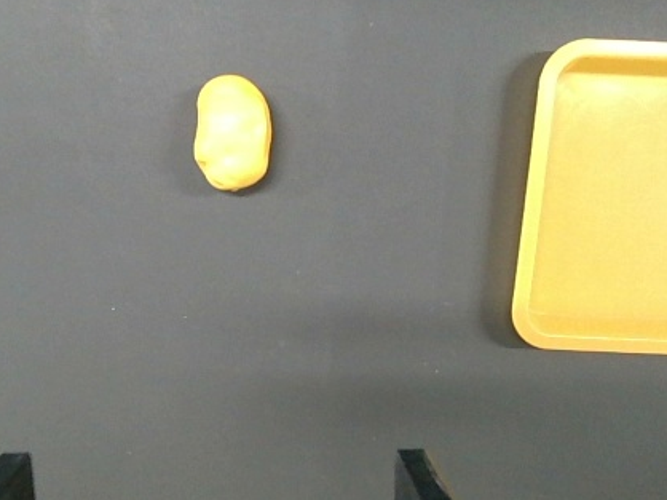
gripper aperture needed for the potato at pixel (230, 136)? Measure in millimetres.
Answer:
64 millimetres
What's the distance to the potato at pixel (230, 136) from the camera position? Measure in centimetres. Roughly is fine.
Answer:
Estimated at 51 centimetres.
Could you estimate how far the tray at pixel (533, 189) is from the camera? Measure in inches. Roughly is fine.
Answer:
21 inches, roughly.
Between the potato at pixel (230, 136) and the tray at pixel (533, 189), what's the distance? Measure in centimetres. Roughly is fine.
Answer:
About 26 centimetres apart.
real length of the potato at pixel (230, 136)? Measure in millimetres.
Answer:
Best guess, 95 millimetres.
